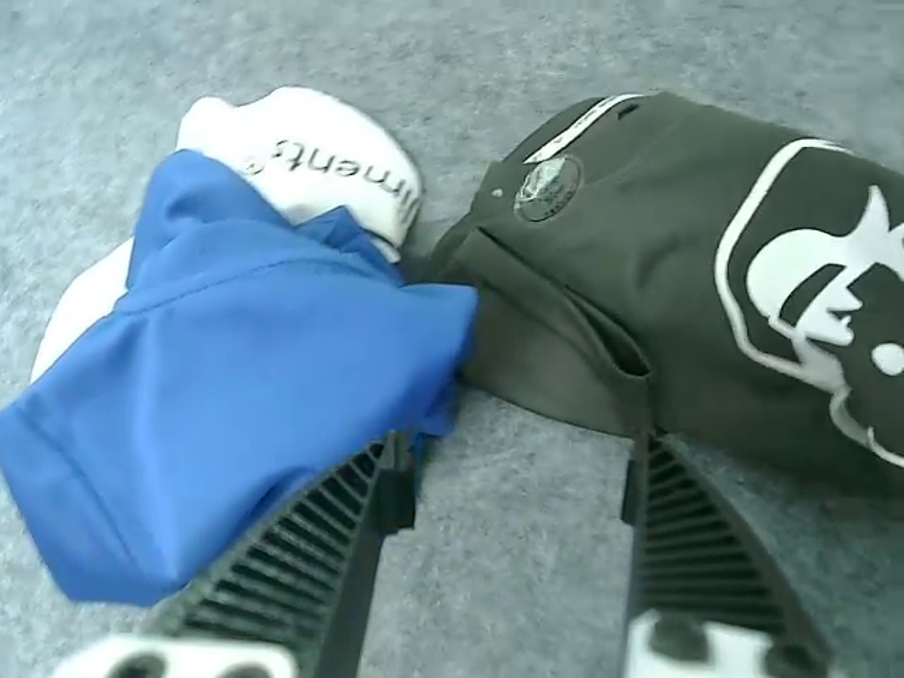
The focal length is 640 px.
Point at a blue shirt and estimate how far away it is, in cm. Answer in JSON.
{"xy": [239, 382], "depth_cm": 20.2}
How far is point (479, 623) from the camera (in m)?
0.277
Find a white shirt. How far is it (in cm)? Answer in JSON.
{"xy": [318, 149], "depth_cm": 31.4}
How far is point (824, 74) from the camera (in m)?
0.311
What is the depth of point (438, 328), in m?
0.203
